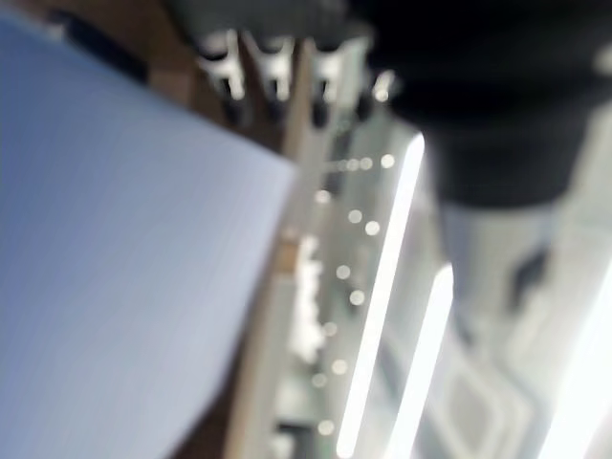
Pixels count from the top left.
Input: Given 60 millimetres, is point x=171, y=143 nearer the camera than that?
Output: No
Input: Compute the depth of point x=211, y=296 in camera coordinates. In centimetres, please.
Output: 16.4 centimetres
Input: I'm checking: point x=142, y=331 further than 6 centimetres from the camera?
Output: Yes
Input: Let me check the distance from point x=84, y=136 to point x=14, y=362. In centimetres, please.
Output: 5.2 centimetres
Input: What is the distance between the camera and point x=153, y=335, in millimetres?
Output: 117 millimetres
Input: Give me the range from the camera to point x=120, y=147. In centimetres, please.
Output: 7.4 centimetres
